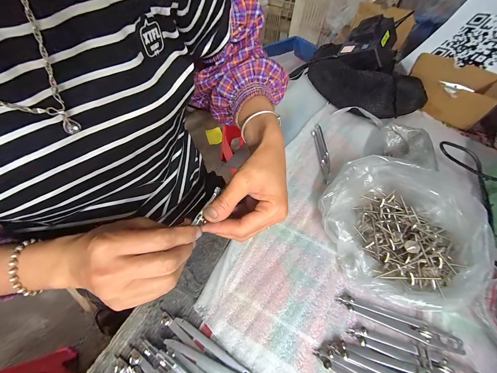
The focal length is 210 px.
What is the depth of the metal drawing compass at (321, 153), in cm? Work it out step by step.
Edge pixels: (315, 125), (329, 181)
Physical size ≈ 10.3 cm
Apparent size = √((329 − 315)² + (181 − 125)²) = 58 px
Depth = focal length × physical size ÷ apparent size = 210 × 10.3 ÷ 58 = 37.3 cm
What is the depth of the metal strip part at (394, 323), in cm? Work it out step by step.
Edge pixels: (339, 295), (465, 351)
Physical size ≈ 15.1 cm
Apparent size = √((465 − 339)² + (351 − 295)²) = 138 px
Depth = focal length × physical size ÷ apparent size = 210 × 15.1 ÷ 138 = 23.0 cm
